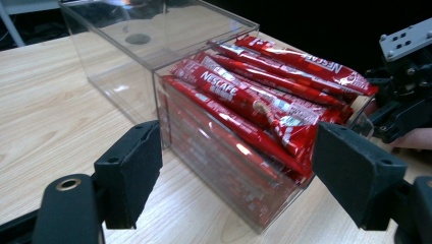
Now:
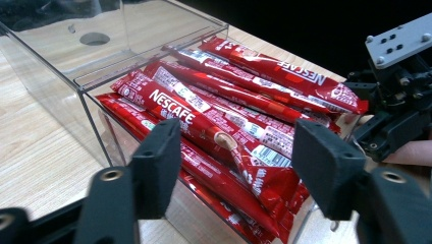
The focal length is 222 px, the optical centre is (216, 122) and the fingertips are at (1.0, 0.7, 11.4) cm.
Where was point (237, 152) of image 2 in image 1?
[270, 114]
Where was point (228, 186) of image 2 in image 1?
[263, 140]
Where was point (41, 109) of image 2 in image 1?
[99, 94]
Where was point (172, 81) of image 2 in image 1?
[217, 67]
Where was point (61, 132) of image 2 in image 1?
[116, 112]
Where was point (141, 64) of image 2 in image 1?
[191, 54]
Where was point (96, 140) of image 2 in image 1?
[147, 117]
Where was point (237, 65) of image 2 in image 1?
[267, 57]
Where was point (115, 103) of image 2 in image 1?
[174, 81]
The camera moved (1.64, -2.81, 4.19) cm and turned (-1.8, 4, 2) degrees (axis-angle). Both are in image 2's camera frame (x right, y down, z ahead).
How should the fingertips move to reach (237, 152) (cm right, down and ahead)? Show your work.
Same point in image 1: (270, 114)
Lens distortion: small
With the camera's turn undone = (270, 114) rotated by (1.8, -4, -2) degrees = (253, 106)
Disparity in y = 106 - 152 = -46 px
Pixels from centre = 106 - 122 = -16 px
Depth = (focal length * move down - pixels from centre * move ahead) / disparity = (222 * (-2.81) - (-16) * 4.19) / (-46) = (-623.82 - (-67.04)) / (-46) = -556.78 / (-46) = 12.1 cm
Right of the camera = (x - centre x) * depth / focal length = (237 - 216) * 12.1 / 222 = 1.1 cm
Down from the camera = (y - centre y) * depth / focal length = (152 - 122) * 12.1 / 222 = 1.6 cm
Offset = (right, down, depth) - fingertips = (1.1, 1.6, 12.1) - (1.0, 0.7, 11.4) = (0.1, 0.9, 0.7) cm
Between the fingers? maybe
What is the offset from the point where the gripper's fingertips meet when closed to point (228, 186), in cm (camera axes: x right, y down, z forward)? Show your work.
Same point in image 1: (263, 140)
Lens distortion: small
With the camera's turn undone = (263, 140) rotated by (1.8, -4, -2) degrees = (247, 131)
Disparity in y = 131 - 186 = -55 px
Pixels from centre = 131 - 122 = 9 px
Depth = (focal length * move down - pixels from centre * move ahead) / disparity = (222 * (-2.81) - 9 * 4.19) / (-55) = (-623.82 - 37.71) / (-55) = -661.53 / (-55) = 12.0 cm
Right of the camera = (x - centre x) * depth / focal length = (228 - 216) * 12.0 / 222 = 0.6 cm
Down from the camera = (y - centre y) * depth / focal length = (186 - 122) * 12.0 / 222 = 3.5 cm
Offset = (right, down, depth) - fingertips = (0.6, 3.5, 12.0) - (1.0, 0.7, 11.4) = (-0.4, 2.8, 0.6) cm
Between the fingers? no
